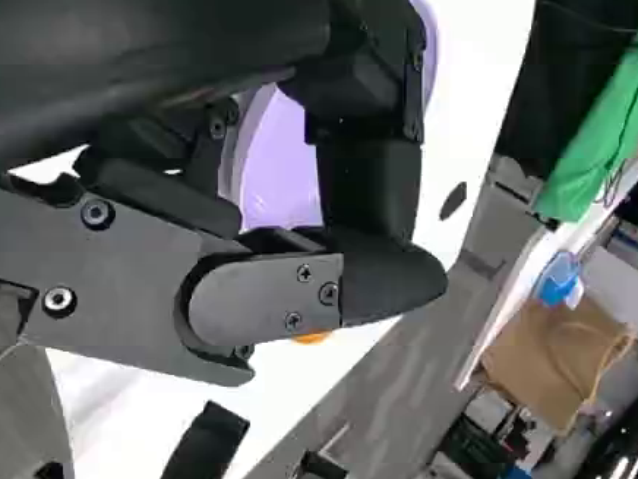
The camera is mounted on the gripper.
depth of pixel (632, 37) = 0.69 meters
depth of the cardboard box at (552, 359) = 1.27 meters
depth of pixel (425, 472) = 6.61 meters
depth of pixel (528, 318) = 1.32 meters
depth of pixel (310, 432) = 3.20 meters
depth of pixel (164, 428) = 0.46 meters
